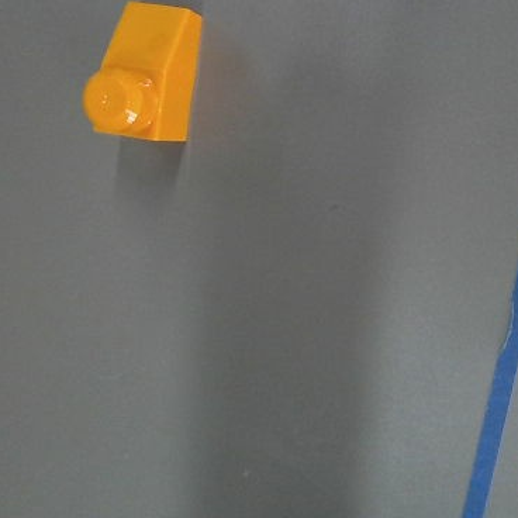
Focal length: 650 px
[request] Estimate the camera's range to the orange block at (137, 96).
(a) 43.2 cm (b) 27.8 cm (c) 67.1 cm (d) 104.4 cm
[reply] (b)
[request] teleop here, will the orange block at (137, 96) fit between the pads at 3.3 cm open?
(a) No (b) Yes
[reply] (a)
